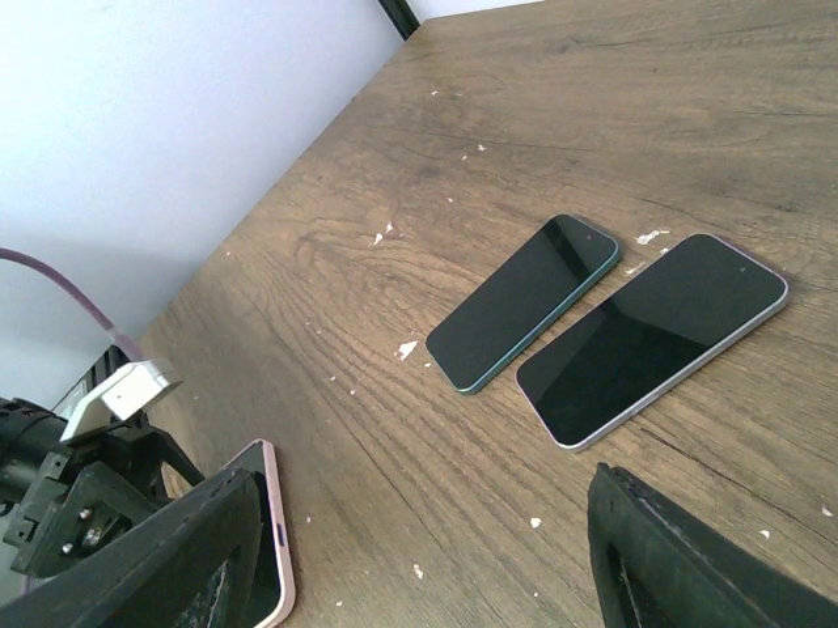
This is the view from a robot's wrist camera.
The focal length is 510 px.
hey which is further back, the green-edged phone at (524,301) or the larger silver-edged phone at (655,338)
[A] the green-edged phone
[B] the larger silver-edged phone
[A] the green-edged phone
The green-edged phone at (524,301), length end to end?
[A] 7.0 centimetres
[B] 14.7 centimetres
[B] 14.7 centimetres
Tell me how long the larger silver-edged phone at (655,338) is, end to end.
[A] 48.4 centimetres
[B] 87.7 centimetres
[C] 14.7 centimetres
[D] 26.7 centimetres
[C] 14.7 centimetres
